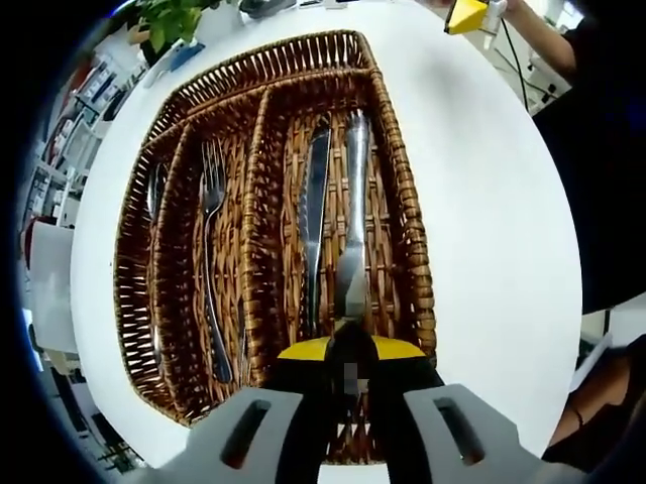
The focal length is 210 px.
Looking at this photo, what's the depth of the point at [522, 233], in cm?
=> 13.3 cm.
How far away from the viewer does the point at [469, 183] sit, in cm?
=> 14.4 cm.
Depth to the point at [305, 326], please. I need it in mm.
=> 131 mm.
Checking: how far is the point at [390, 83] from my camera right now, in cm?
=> 17.0 cm.
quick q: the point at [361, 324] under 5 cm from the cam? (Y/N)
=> N.
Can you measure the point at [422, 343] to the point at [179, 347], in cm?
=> 16.6 cm.
